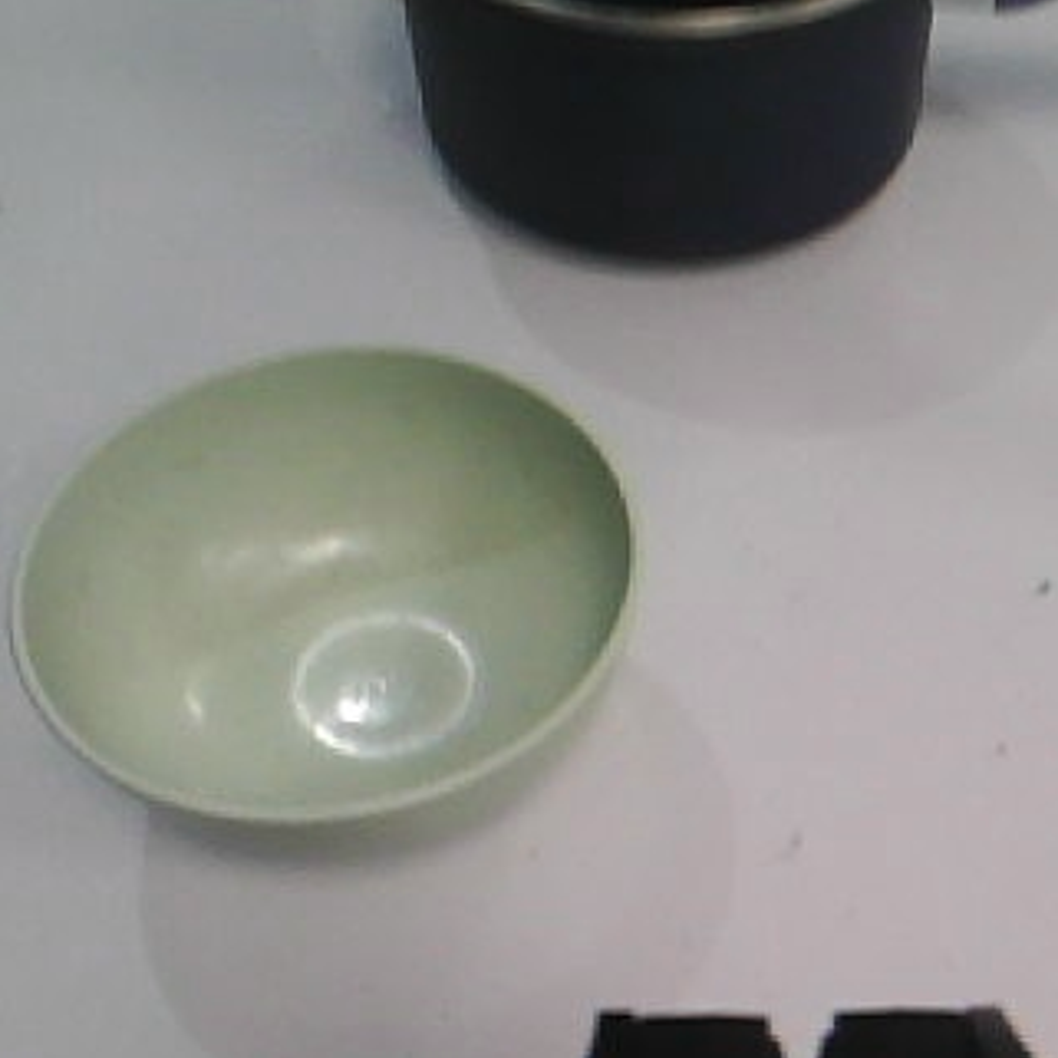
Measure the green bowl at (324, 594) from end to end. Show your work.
True size ≈ 13.4 cm
Edge pixels: (14, 586), (631, 586)
Apparent size = 631 - 14 = 617 px
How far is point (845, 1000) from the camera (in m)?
0.366
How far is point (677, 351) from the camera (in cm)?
48.0
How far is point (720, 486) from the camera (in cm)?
45.2
